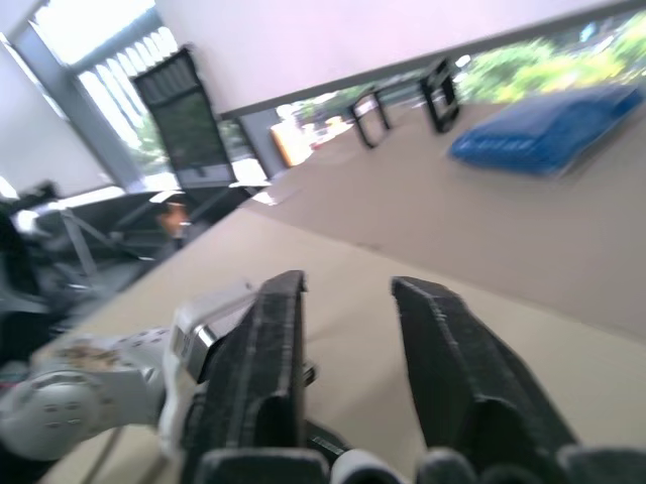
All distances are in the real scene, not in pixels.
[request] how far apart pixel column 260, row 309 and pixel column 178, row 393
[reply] 18.6 cm
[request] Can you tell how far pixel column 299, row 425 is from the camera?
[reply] 6.3 cm
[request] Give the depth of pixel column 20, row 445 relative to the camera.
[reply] 22.3 cm
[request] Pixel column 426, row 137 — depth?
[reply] 61.6 cm
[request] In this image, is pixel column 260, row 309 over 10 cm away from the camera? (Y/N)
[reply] N
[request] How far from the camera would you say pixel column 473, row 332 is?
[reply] 7.0 cm
